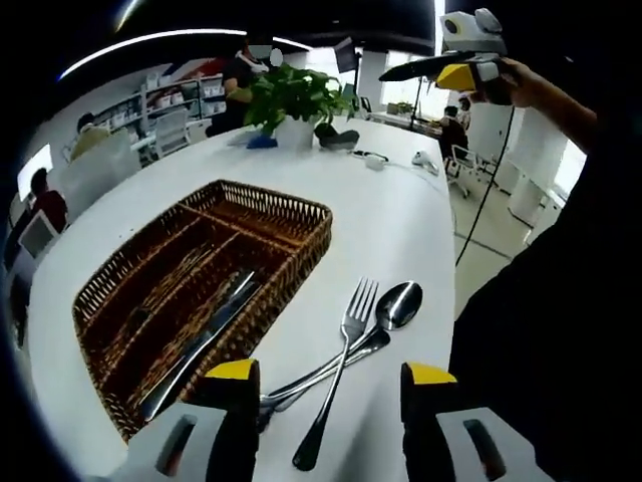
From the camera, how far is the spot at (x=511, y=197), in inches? 91.7 in
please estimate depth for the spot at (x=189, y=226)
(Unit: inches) 9.4 in
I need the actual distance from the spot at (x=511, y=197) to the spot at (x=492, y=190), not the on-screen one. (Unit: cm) 59.7 cm
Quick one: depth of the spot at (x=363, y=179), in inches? 19.4 in
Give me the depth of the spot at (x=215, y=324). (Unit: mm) 181 mm
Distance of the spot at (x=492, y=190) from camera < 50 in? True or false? False
